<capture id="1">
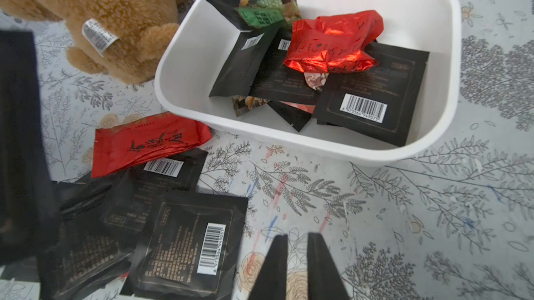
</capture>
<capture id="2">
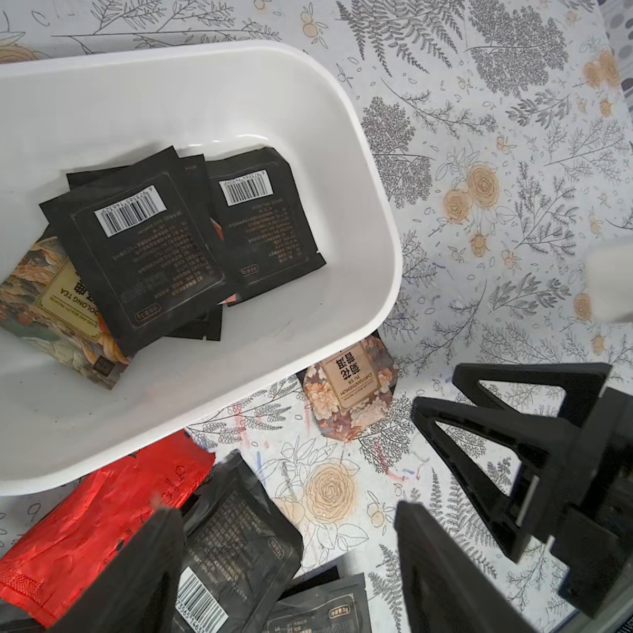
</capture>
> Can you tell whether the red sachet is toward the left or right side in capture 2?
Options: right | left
left
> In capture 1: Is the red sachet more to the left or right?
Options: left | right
left
